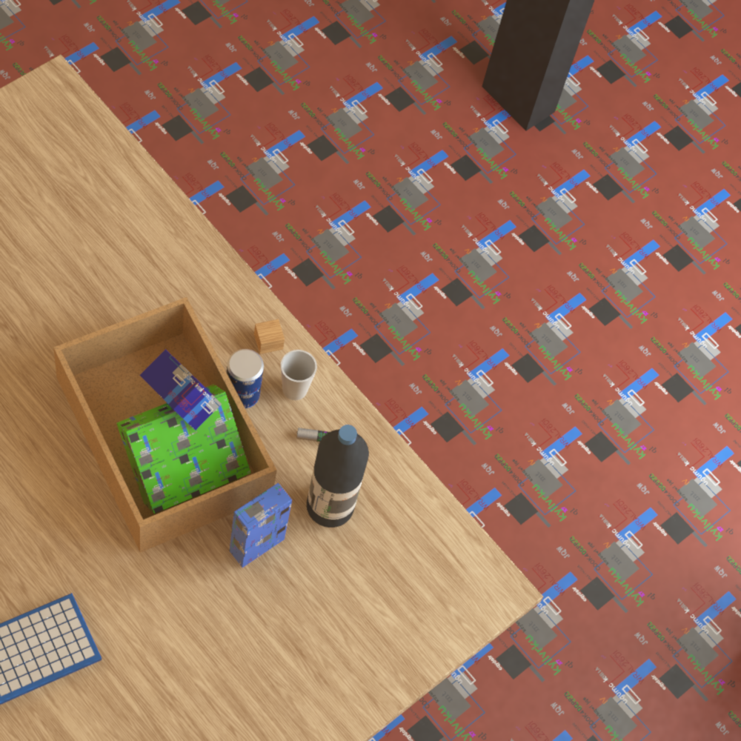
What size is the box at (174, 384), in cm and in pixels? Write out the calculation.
Real size ≈ 14.2 cm
Edges: (152, 362), (207, 417)
Size in pixels = √((207 − 152)² + (417 − 362)²) = 78 px
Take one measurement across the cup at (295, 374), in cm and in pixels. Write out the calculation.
Real size ≈ 6.1 cm
Edges: (281, 374), (313, 374)
Size in pixels = 313 − 281 = 32 px
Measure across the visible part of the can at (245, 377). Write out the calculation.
Real size ≈ 6.0 cm
Edges: (233, 384), (263, 369)
Size in pixels = √((263 − 233)² + (384 − 369)²) = 34 px
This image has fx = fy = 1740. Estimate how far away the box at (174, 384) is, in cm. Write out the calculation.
Depth = focal length × real size / size in pixels = 1740 × 14.2 / 78 = 316.8 cm
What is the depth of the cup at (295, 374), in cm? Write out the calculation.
Depth = focal length × real size / size in pixels = 1740 × 6.1 / 32 = 331.7 cm
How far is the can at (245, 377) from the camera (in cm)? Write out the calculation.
Depth = focal length × real size / size in pixels = 1740 × 6.0 / 34 = 307.1 cm
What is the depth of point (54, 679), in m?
2.951
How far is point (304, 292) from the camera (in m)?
4.071
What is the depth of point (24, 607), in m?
3.011
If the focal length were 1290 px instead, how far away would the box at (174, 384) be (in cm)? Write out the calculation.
Depth = focal length × real size / size in pixels = 1290 × 14.2 / 78 = 234.8 cm
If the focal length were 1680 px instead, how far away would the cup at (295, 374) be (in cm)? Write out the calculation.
Depth = focal length × real size / size in pixels = 1680 × 6.1 / 32 = 320.2 cm
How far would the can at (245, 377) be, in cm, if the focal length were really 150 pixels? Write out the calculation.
Depth = focal length × real size / size in pixels = 150 × 6.0 / 34 = 26.5 cm
